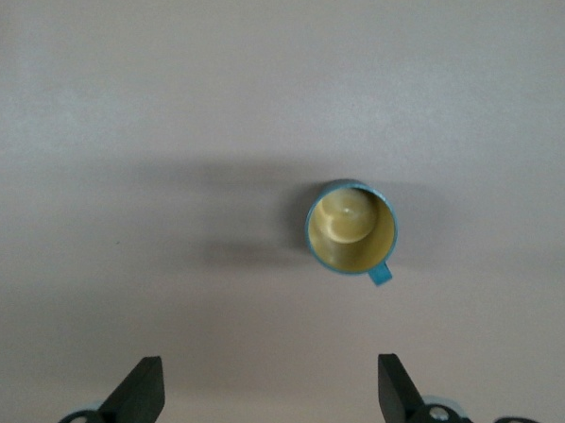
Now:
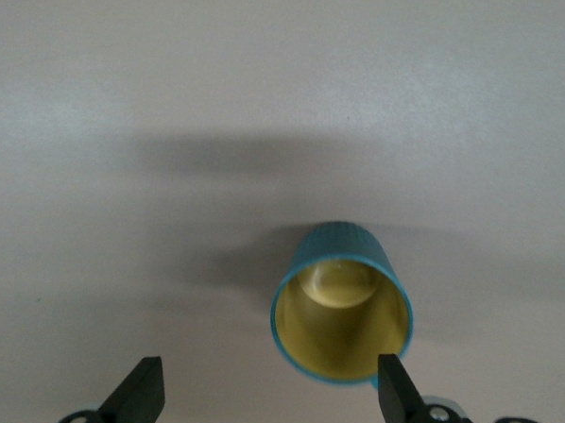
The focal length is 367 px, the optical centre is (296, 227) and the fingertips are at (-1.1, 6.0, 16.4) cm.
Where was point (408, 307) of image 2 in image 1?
[395, 227]
